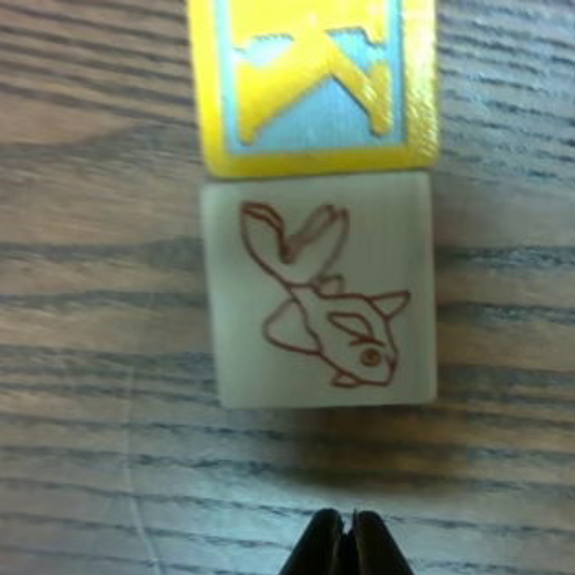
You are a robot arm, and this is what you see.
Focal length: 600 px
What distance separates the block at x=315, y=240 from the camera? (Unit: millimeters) 76 mm
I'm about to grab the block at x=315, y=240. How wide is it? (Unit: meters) 0.029 m
